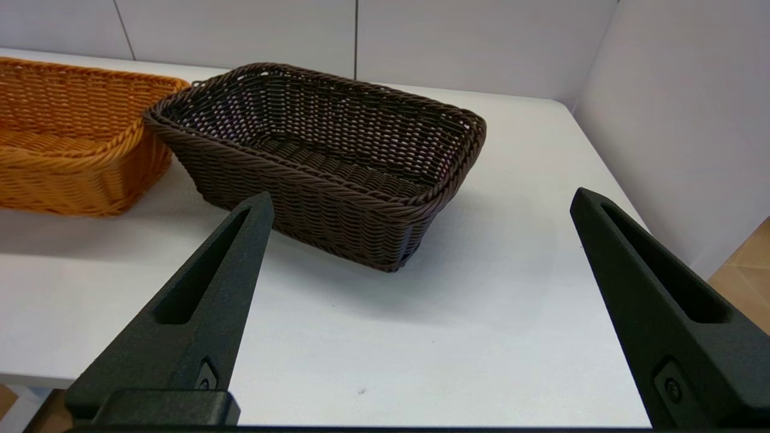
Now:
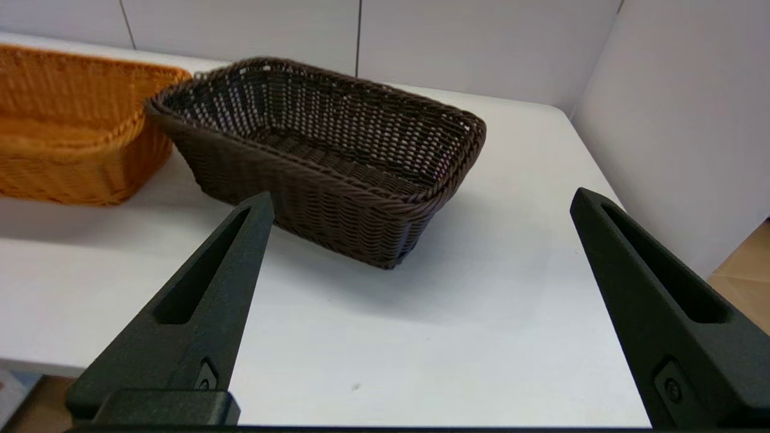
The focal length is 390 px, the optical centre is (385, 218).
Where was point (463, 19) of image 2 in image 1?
[460, 17]
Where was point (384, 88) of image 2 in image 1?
[382, 89]
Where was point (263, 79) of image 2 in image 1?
[261, 85]
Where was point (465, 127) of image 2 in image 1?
[465, 126]
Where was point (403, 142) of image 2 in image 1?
[403, 143]
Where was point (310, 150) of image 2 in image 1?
[310, 154]
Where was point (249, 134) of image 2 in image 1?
[249, 140]
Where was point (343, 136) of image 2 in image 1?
[343, 139]
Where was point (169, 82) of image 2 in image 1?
[167, 92]
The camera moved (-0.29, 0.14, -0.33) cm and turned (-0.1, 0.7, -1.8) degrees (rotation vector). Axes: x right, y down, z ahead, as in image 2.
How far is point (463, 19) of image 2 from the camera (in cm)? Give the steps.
Same point in image 1: (460, 17)
Lens distortion: small
Corrected for the turn = (460, 17) rotated by (0.1, -0.7, 1.8) degrees = (461, 19)
Shift in x = 461 - 463 = -2 px, too small to triangulate
Depth ~ 61.8 cm
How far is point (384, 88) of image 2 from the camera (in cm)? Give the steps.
Same point in image 1: (382, 89)
Lens distortion: small
Corrected for the turn = (382, 89) rotated by (0.1, -0.7, 1.8) degrees = (381, 88)
Shift in x = 381 - 384 = -3 px, too small to triangulate
Depth ~ 43.2 cm
